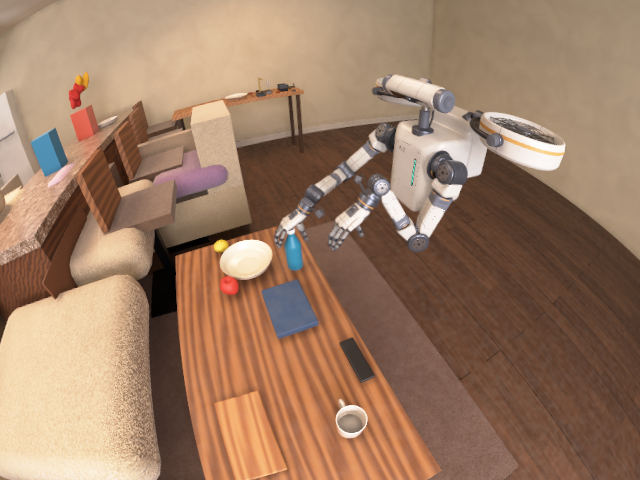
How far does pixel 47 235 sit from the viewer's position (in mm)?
853

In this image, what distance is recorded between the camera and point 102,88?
2.357 m

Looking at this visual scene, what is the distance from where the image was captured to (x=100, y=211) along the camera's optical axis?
1.081 meters

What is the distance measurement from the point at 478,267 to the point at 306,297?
54.15 inches

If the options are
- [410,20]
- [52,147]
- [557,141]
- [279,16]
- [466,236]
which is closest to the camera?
[557,141]

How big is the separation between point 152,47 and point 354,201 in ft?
9.798

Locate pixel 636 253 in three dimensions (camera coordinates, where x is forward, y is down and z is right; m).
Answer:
(1.652, 0.146, 3.433)

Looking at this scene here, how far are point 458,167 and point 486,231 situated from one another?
64.52 inches

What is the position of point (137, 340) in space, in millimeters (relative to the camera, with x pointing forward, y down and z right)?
(798, 351, -637)

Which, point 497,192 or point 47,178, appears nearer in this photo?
point 47,178

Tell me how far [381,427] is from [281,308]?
0.559 m

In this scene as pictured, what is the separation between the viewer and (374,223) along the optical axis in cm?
220.6

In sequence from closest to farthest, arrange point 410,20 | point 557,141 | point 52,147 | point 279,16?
1. point 557,141
2. point 52,147
3. point 279,16
4. point 410,20

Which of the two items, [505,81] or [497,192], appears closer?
[497,192]

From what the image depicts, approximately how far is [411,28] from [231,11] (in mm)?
2683

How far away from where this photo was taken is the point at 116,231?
1.144 m

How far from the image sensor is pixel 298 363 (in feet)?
2.923

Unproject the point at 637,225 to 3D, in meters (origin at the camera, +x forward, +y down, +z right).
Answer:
(1.601, -0.153, 3.358)

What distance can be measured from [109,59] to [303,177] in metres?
2.842

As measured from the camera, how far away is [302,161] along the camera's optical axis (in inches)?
123.43

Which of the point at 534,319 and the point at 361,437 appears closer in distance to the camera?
the point at 361,437

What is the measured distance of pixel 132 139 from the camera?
166.0 centimetres

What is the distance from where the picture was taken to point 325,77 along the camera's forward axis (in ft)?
11.412
